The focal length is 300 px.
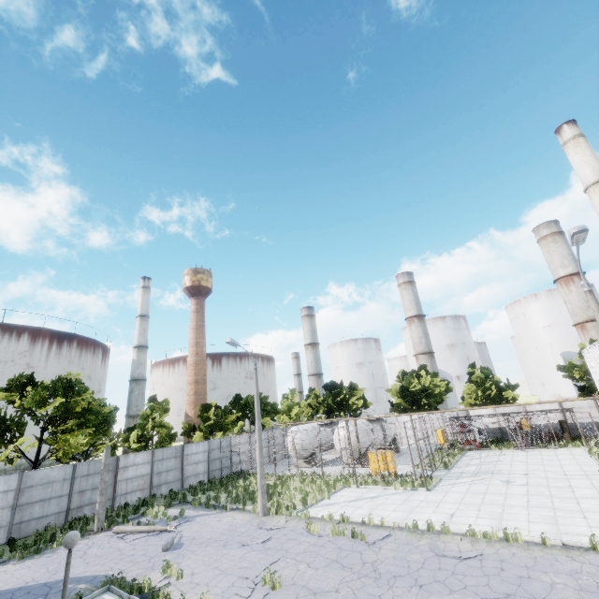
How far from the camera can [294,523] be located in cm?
1574

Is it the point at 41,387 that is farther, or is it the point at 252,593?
the point at 41,387

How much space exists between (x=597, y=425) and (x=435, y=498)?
24.6 m

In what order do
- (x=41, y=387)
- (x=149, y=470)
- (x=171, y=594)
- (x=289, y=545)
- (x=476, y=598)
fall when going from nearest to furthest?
(x=476, y=598) < (x=171, y=594) < (x=289, y=545) < (x=41, y=387) < (x=149, y=470)

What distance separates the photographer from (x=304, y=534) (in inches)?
558

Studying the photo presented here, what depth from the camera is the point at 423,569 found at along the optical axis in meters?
10.2

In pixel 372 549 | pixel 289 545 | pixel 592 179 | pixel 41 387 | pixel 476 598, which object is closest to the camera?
pixel 476 598

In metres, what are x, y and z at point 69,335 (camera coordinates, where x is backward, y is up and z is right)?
(-77.00, -9.26, -59.07)

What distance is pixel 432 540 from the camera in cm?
1216

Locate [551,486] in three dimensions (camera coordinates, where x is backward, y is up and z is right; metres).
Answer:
(-16.95, -10.57, 14.28)

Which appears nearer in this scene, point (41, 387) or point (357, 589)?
point (357, 589)

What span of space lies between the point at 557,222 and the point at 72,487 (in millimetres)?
98456

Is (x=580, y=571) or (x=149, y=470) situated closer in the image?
(x=580, y=571)

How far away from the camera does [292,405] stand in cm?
4575

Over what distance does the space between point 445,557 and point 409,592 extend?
267cm

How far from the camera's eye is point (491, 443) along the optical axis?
101 feet

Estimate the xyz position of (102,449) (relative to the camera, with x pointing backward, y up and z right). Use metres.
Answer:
(-27.91, -14.00, -18.36)

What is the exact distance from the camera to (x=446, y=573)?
32.2 ft

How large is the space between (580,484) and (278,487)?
18.5m

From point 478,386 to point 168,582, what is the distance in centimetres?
3767

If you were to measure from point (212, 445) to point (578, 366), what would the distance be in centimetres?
4002

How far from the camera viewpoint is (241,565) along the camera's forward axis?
11.9m

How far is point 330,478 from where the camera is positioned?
2316 cm
